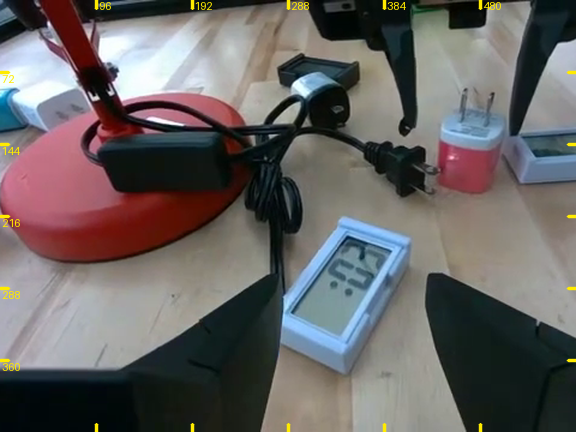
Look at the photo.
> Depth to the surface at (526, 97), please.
approx. 18.1 centimetres
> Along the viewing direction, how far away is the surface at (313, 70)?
approx. 32.2 centimetres
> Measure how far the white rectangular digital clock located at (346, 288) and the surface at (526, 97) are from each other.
approx. 13.1 centimetres
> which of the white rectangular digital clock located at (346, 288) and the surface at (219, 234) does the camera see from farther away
the surface at (219, 234)
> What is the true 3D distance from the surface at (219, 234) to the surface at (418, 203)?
approx. 10.6 centimetres
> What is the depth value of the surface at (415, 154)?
approx. 19.5 centimetres
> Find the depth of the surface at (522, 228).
approx. 17.6 centimetres
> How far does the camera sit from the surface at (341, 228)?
approx. 17.5 centimetres
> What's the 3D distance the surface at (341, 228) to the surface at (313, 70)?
approx. 19.4 centimetres
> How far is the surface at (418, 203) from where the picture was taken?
approx. 20.0 centimetres
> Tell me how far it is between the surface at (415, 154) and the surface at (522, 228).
approx. 6.3 centimetres
